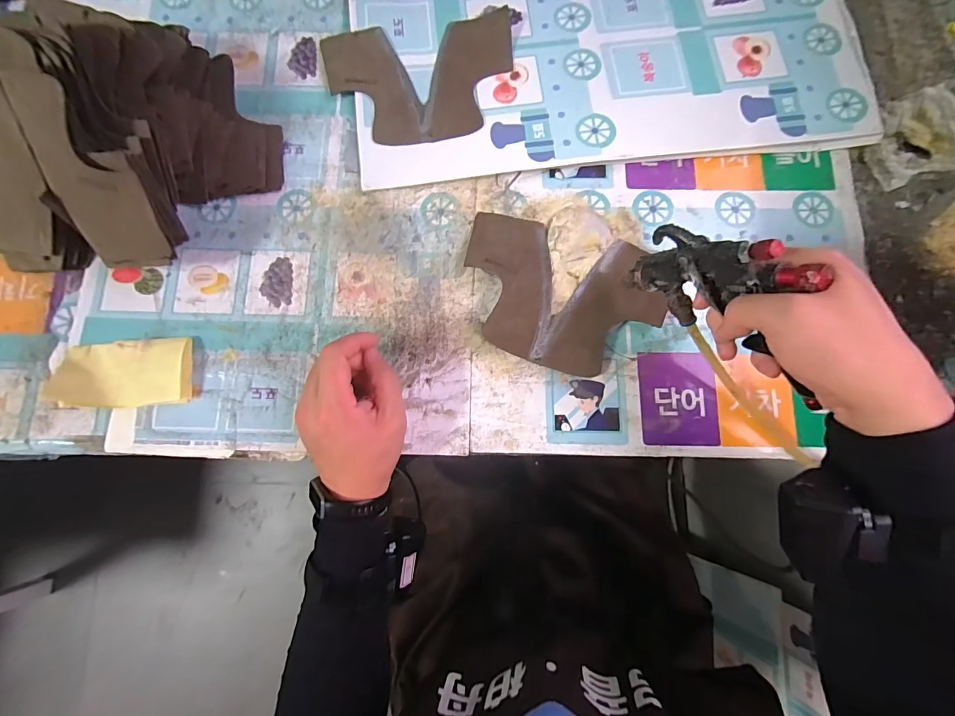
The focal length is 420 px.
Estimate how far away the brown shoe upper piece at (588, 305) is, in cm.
39.0
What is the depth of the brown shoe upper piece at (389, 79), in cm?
44.0
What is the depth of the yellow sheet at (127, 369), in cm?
38.6
